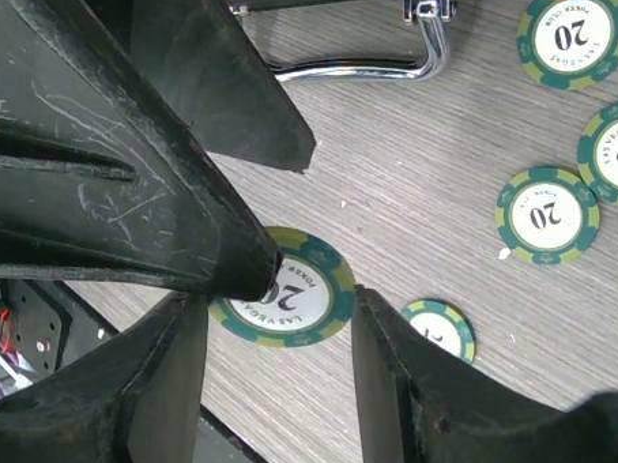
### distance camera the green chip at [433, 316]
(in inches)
The distance between the lens and the green chip at [433, 316] is 10.7in.

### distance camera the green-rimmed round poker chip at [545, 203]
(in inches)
The distance between the lens and the green-rimmed round poker chip at [545, 203] is 9.2in.

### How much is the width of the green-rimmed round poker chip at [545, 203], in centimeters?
To fit around the green-rimmed round poker chip at [545, 203], the fingers should spread 3.9cm.

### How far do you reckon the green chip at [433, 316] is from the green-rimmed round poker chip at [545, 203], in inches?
Going straight from the green chip at [433, 316] to the green-rimmed round poker chip at [545, 203] covers 2.9in.

